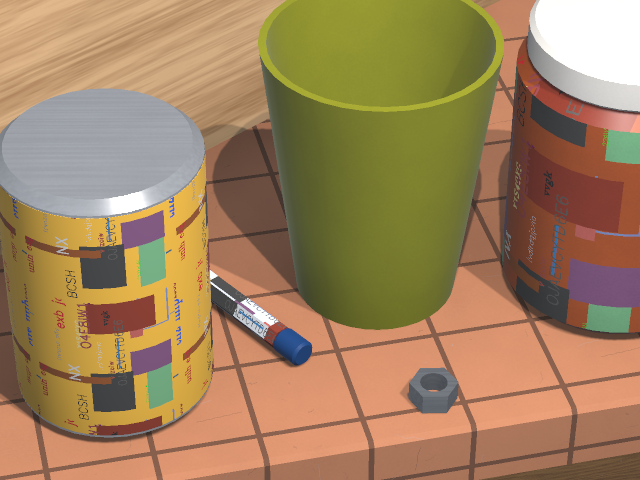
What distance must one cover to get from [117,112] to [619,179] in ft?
0.601

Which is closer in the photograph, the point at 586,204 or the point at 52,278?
the point at 52,278

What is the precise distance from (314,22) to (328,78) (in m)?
0.026

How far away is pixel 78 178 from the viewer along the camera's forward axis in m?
0.678

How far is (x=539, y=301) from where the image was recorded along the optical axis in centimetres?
78.2

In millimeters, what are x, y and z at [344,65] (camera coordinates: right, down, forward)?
(10, -69, 789)

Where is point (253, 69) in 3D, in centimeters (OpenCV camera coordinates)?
(-2.9, -7.4, 87.4)

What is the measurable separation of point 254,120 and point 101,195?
229mm

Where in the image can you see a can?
[107, 261]

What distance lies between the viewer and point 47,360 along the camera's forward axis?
71.6cm

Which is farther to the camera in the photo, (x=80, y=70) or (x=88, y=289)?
(x=80, y=70)

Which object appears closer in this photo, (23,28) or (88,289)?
(88,289)

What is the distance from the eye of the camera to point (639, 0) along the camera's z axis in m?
0.748

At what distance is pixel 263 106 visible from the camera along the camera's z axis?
89.1 centimetres

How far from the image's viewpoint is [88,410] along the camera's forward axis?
2.373ft

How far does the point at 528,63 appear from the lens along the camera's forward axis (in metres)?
0.744

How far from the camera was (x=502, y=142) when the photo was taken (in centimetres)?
88.3

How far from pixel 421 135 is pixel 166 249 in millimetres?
101
